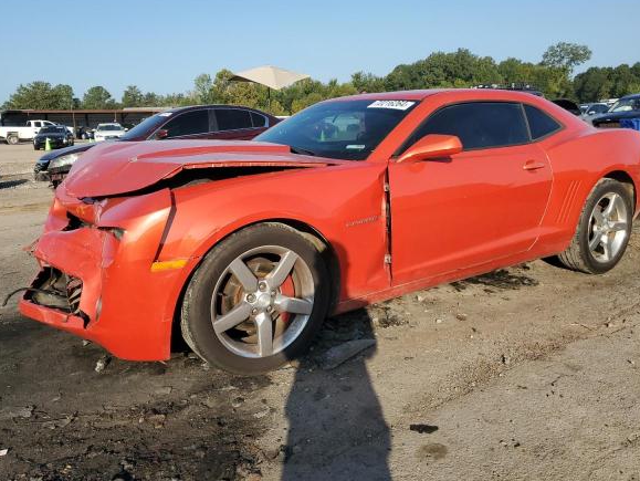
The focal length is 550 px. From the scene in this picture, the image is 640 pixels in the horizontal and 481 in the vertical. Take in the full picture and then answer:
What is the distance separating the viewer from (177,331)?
9.49ft

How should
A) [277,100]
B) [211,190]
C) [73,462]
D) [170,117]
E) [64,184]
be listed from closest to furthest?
[73,462] < [211,190] < [64,184] < [170,117] < [277,100]

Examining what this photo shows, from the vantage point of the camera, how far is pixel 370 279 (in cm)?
318

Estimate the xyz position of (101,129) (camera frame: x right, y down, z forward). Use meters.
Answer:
(-14.05, -7.11, 35.28)

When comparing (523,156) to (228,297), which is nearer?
(228,297)

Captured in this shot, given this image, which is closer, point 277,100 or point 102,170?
point 102,170

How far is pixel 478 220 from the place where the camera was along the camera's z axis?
3.52 meters

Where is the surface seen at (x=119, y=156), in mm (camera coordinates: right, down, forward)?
(-1147, -482, 3150)

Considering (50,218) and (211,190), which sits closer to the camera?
(211,190)

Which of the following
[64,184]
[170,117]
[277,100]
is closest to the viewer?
[64,184]

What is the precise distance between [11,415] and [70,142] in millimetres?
32180

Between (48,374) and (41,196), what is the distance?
28.3ft

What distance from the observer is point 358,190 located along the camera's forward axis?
3.05m

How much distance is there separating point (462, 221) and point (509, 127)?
0.94 metres

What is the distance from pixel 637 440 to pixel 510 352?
35.3 inches

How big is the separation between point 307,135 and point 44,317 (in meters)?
2.03

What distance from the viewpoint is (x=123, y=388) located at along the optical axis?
9.15ft

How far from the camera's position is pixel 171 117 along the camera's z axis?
884 cm

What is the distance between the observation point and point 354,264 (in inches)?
122

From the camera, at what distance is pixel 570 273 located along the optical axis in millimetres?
4472

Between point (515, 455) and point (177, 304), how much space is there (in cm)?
165

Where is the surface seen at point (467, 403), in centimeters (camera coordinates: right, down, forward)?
(70, 77, 258)

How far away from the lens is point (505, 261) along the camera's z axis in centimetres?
383
